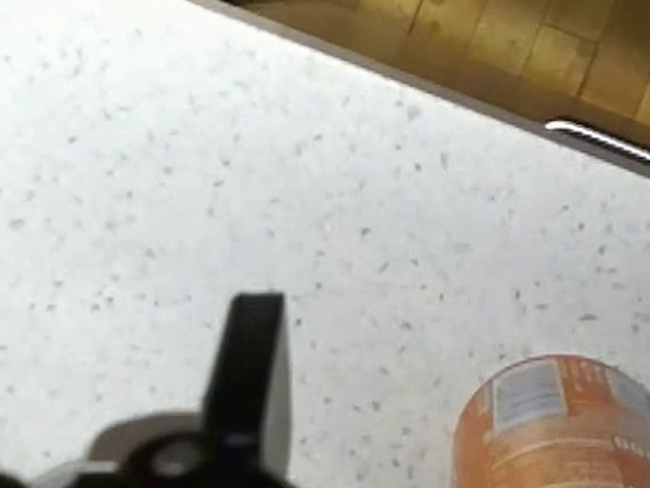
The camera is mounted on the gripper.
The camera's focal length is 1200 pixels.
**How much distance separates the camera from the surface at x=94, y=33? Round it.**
0.31 meters

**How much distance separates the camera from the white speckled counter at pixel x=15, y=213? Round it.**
0.32 meters

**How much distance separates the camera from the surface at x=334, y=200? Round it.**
0.31 meters

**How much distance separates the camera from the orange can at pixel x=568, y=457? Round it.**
0.26 meters

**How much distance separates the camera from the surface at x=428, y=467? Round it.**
0.32 meters

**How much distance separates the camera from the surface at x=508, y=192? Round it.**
0.30 meters

